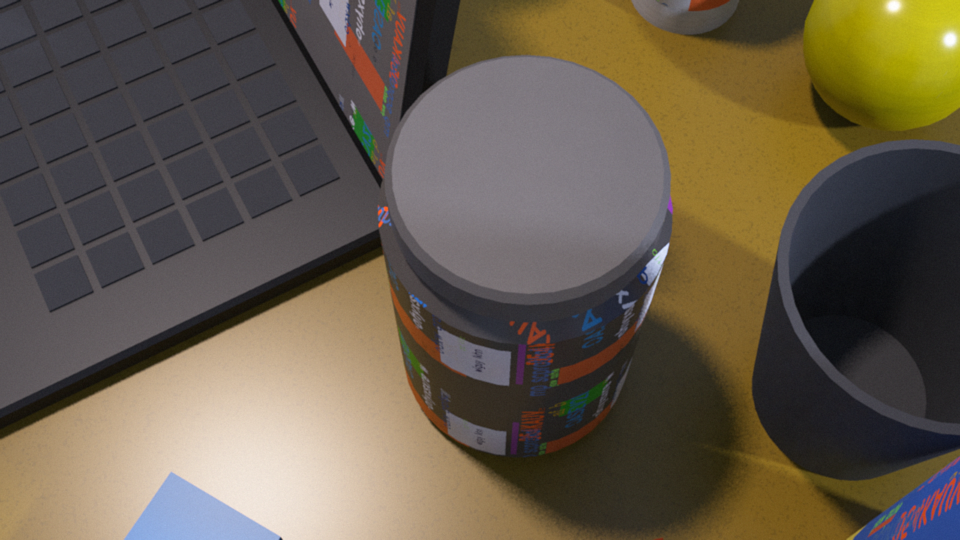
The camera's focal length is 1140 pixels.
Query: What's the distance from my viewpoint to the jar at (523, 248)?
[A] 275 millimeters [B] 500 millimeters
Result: [A]
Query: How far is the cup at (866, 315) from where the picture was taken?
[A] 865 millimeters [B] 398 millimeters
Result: [B]
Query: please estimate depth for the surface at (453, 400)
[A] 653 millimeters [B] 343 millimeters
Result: [B]
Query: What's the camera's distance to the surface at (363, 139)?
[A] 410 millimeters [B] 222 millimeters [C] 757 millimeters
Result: [A]
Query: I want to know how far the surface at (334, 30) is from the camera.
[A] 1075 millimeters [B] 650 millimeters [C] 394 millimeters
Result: [C]
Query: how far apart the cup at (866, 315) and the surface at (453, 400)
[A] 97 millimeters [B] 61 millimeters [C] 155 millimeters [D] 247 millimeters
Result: [C]
